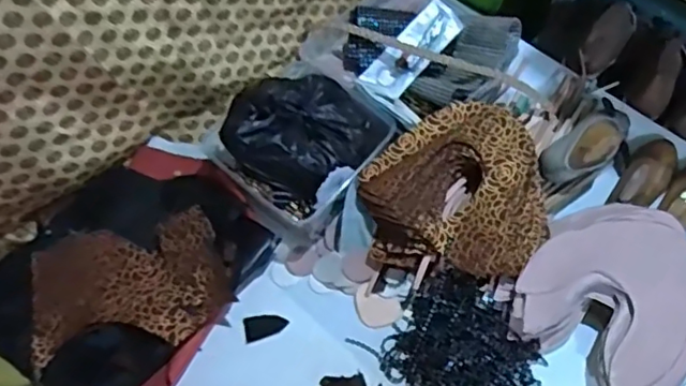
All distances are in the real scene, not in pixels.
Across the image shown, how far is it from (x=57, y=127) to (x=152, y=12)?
0.488 feet

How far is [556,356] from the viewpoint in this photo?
0.604m

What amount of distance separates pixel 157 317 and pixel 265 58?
356 mm

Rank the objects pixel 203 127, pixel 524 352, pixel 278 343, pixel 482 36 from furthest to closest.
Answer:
1. pixel 203 127
2. pixel 482 36
3. pixel 278 343
4. pixel 524 352

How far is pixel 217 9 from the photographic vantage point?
2.409 ft

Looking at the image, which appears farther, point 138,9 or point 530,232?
point 138,9

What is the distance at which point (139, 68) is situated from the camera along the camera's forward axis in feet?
2.358

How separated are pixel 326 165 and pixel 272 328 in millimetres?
178

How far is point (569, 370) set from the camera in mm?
596

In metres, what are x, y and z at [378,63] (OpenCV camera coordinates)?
(0.047, -0.154, 0.774)

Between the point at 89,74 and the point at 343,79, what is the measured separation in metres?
0.252

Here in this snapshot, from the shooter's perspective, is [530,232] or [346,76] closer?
[530,232]

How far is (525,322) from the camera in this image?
58.0cm

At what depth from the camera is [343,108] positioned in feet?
2.333

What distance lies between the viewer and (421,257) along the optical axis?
63.6 cm

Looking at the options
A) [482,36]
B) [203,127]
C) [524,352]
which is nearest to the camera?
[524,352]

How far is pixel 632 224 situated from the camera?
0.607 meters

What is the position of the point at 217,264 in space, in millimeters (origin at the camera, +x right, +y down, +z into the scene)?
(-123, 73, 666)

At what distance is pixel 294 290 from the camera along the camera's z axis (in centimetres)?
68.1

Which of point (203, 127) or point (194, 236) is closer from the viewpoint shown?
point (194, 236)

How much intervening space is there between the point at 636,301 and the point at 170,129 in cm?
57.7

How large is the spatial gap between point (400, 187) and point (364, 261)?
89 mm

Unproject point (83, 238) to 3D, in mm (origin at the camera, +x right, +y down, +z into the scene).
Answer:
(-264, 50, 719)
